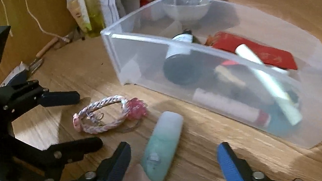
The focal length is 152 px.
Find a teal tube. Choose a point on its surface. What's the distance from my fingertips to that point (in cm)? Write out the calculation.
Where the fingertips would meet: pixel (174, 149), depth ≈ 12.9 cm
Teal tube: pixel (162, 148), depth ≈ 12.4 cm
Forward = object depth - fingertip depth = 12.4 - 12.9 = -0.5 cm
Right of the fingertips ≈ -1.0 cm
Down from the fingertips ≈ -0.2 cm
Distance = √(forward² + right² + down²) = √((-0.5)² + (-1.0)² + (-0.2)²) = 1.1 cm
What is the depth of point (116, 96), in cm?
16.6
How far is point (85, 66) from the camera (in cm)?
22.3
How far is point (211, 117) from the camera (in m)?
0.153
